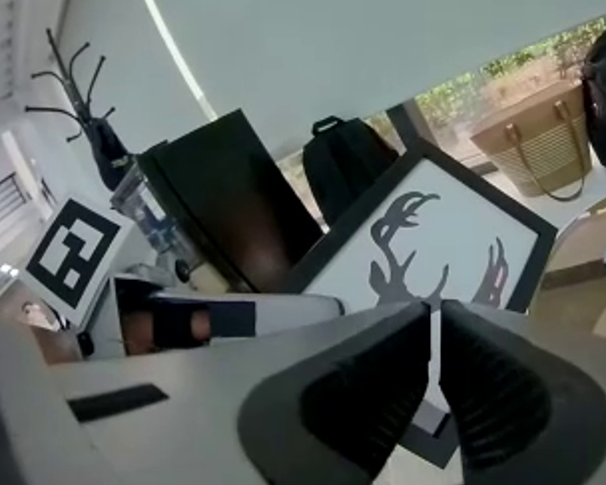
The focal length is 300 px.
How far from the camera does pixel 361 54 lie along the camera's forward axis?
878mm

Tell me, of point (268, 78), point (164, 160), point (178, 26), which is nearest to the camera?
point (164, 160)

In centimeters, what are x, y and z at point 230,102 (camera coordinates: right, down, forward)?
(-37.0, -61.3, 136.9)

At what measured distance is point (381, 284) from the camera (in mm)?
217

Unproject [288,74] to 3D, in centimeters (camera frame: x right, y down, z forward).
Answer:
(-9.6, -63.2, 109.8)

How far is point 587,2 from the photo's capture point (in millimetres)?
377

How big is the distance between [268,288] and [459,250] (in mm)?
864

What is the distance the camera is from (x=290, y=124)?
1248mm

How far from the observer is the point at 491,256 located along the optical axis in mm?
213

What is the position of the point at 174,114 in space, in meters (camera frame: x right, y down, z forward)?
(-0.756, -0.652, 1.667)

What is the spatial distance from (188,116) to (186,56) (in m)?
0.326

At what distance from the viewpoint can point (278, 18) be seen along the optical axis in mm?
968

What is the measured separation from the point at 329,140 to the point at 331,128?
0.044 meters

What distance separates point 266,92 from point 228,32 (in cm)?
30.8

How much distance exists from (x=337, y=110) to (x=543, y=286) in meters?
0.915

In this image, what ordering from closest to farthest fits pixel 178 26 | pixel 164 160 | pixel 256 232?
1. pixel 164 160
2. pixel 256 232
3. pixel 178 26

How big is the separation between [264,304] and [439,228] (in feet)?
0.459

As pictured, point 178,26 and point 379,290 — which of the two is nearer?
point 379,290

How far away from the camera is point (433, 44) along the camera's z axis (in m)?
0.722

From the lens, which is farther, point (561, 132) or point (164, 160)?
point (164, 160)

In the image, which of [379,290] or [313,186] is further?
[313,186]

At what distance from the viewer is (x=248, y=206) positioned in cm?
104.2

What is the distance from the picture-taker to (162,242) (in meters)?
1.055
